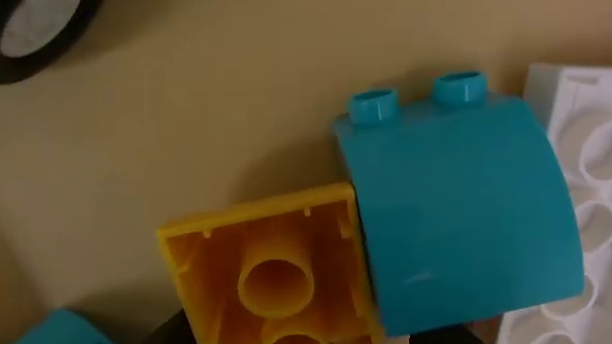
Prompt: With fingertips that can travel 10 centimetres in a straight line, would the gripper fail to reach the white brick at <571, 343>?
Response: nope

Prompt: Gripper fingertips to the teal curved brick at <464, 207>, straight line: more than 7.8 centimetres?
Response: nope

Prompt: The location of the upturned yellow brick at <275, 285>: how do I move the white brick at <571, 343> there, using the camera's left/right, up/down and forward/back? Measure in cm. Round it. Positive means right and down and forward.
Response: -7, -2, -2

